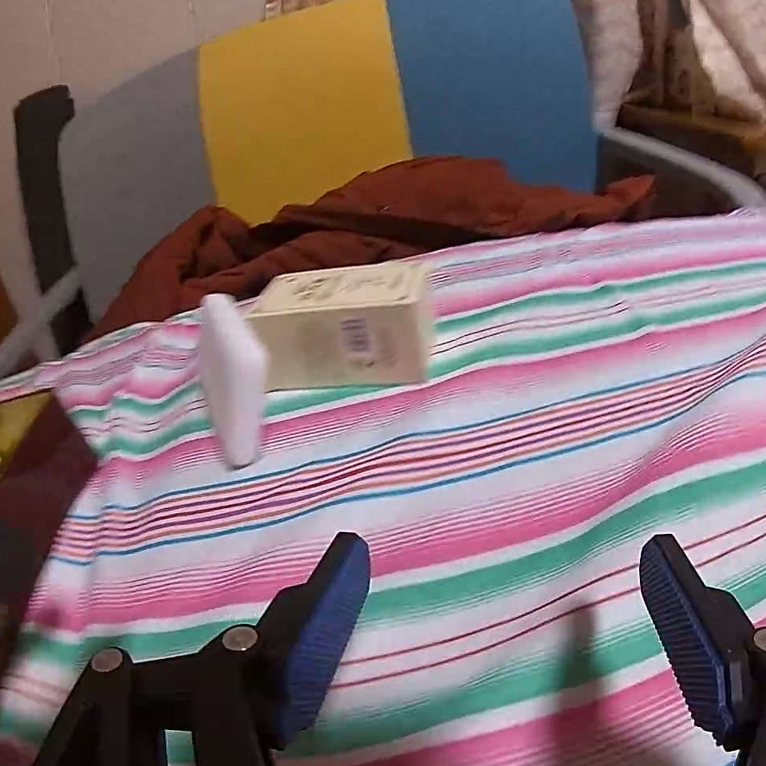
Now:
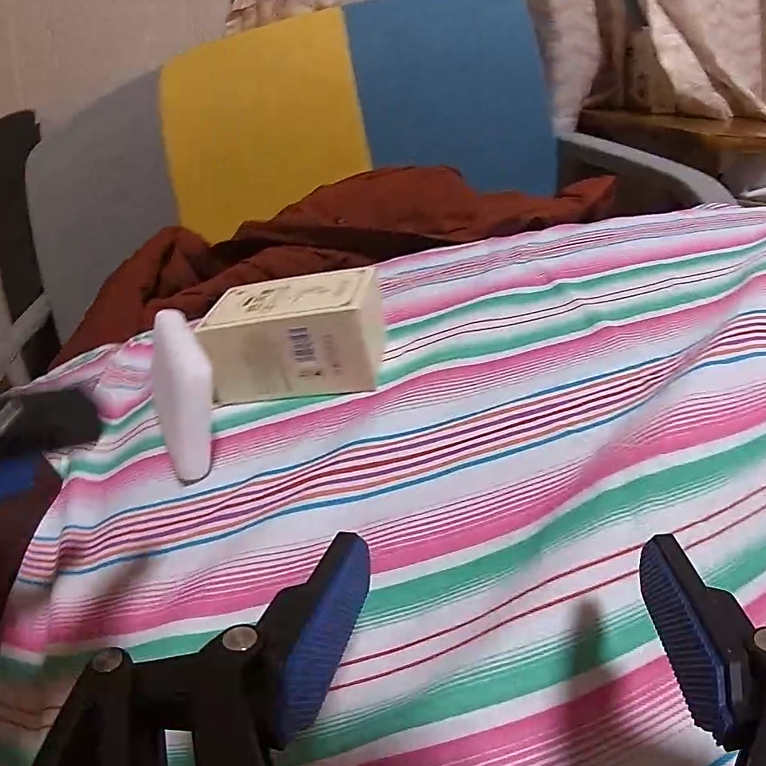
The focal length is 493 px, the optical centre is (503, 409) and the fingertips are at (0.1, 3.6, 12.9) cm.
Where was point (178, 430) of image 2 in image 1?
[229, 413]
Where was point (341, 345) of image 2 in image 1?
[396, 338]
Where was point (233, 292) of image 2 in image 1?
[284, 279]
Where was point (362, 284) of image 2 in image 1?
[416, 278]
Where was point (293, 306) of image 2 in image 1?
[348, 296]
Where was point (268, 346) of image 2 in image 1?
[323, 335]
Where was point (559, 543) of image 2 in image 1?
[608, 544]
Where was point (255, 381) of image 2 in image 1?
[309, 368]
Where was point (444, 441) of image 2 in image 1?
[496, 438]
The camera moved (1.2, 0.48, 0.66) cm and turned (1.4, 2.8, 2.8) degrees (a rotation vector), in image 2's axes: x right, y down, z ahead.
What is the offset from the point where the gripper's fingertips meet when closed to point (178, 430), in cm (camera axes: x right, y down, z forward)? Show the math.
Same point in image 1: (229, 413)
Lens distortion: too large to triangulate
Depth by eye ≈ 18.8 cm
Right of the camera ≈ -14.7 cm
Down from the camera ≈ 1.0 cm
From the fingertips = (right, down, depth) - fingertips = (-14.7, 1.0, 18.8) - (0.1, 3.6, 12.9) = (-14.8, -2.6, 5.9) cm
Between the fingers? no
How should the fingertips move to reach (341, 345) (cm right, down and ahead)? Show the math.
Same point in image 1: (396, 338)
Lens distortion: too large to triangulate
Depth by eye ≈ 22.8 cm
Right of the camera ≈ -7.8 cm
Down from the camera ≈ -3.1 cm
From the fingertips = (right, down, depth) - fingertips = (-7.8, -3.1, 22.8) - (0.1, 3.6, 12.9) = (-7.9, -6.7, 9.9) cm
Between the fingers? no
